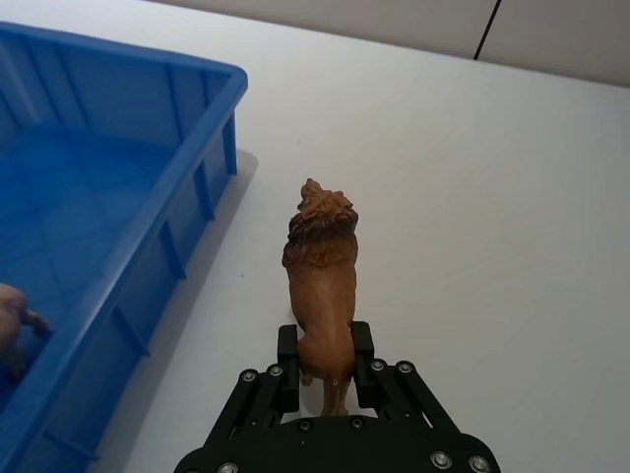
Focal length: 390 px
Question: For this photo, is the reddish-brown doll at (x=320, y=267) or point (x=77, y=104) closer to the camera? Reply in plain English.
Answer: It's the reddish-brown doll at (x=320, y=267).

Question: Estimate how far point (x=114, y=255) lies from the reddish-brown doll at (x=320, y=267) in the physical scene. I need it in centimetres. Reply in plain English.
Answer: Approximately 8.1 centimetres.

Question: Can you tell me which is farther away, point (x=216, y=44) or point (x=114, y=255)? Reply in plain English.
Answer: Point (x=216, y=44), I'd say.

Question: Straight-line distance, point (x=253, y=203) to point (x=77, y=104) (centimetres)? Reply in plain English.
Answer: About 14.8 centimetres apart.

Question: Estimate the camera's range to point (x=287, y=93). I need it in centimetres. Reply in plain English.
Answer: I'd say 37.0 centimetres.

